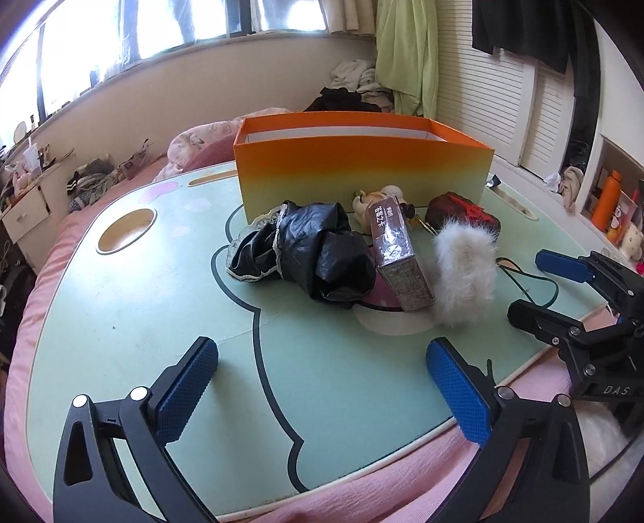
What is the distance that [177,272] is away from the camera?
0.154 meters

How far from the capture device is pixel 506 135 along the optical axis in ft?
2.049

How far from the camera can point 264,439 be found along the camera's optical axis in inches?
3.34

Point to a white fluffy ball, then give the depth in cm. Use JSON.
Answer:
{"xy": [463, 274], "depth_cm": 10.4}

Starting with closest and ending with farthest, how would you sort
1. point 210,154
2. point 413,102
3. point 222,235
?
1. point 222,235
2. point 210,154
3. point 413,102

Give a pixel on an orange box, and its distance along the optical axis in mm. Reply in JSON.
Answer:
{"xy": [362, 169], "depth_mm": 170}

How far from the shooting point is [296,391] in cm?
10.1

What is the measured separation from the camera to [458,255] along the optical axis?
106mm

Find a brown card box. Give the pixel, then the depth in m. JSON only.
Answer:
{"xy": [397, 250], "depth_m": 0.112}

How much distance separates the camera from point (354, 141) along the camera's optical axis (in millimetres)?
153

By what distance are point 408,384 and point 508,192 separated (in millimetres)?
326

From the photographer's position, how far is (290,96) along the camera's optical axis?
3.489 feet

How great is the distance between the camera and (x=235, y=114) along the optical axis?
3.382 ft

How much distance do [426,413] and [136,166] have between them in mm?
1354

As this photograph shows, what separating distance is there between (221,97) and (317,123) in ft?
3.589

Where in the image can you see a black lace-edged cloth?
(318,254)

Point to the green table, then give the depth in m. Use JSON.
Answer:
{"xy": [141, 322], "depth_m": 0.123}

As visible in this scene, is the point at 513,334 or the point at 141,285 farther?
the point at 141,285

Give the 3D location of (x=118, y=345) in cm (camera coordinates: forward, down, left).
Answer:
(10.9, 4.5, 12.1)

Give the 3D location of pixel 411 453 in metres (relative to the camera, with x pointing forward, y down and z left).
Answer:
(0.078, 0.076, -0.039)

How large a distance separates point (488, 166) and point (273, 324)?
24.5cm

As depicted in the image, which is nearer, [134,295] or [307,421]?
[307,421]
